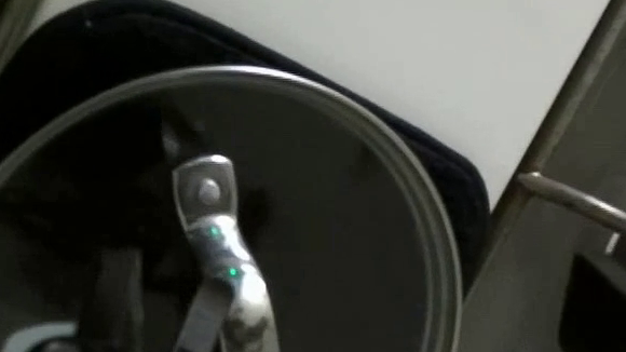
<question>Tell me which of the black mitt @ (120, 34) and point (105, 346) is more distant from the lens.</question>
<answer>The black mitt @ (120, 34) lies farther out.</answer>
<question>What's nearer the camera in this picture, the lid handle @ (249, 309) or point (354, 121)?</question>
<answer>It's the lid handle @ (249, 309).</answer>
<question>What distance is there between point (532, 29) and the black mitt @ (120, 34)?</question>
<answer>0.137 m</answer>
